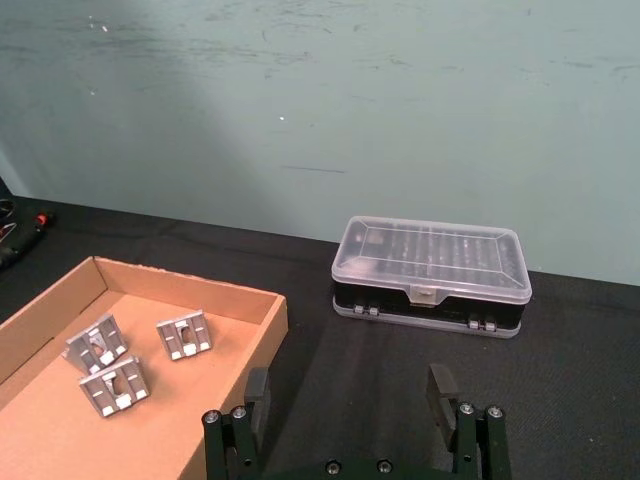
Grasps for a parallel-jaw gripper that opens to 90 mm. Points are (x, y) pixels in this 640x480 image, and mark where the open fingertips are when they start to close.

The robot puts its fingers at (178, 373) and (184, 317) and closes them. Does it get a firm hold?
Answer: Yes

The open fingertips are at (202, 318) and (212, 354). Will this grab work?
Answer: Yes

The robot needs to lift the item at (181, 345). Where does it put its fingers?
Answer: [[156, 355], [213, 323]]

